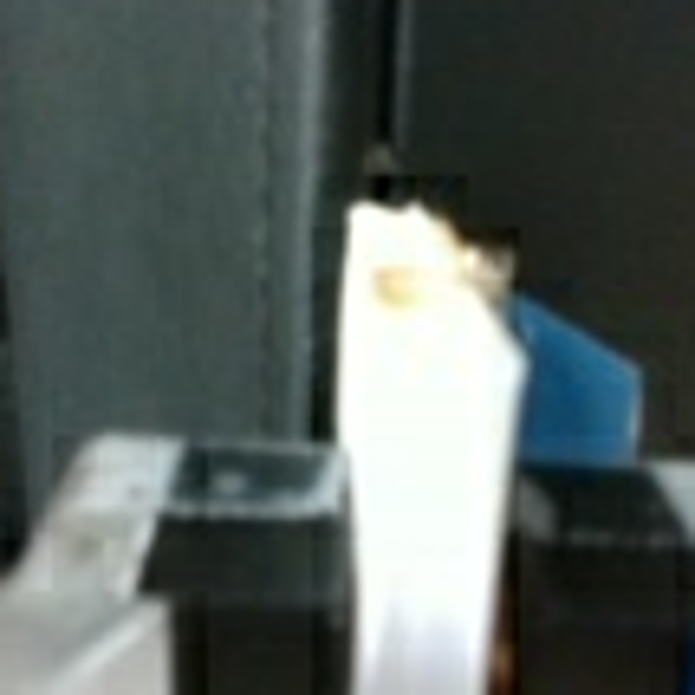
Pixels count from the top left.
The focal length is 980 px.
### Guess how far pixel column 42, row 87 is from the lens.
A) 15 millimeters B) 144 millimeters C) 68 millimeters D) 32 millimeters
B)

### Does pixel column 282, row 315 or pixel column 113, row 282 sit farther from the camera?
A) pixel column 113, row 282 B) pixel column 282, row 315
A)

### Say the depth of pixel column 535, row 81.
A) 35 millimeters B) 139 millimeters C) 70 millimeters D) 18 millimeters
C)

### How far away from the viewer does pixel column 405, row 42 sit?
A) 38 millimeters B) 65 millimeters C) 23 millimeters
B)

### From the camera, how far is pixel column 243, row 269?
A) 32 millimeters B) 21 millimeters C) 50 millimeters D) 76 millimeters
D)

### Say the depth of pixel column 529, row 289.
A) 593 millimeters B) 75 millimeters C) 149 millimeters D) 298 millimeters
B)

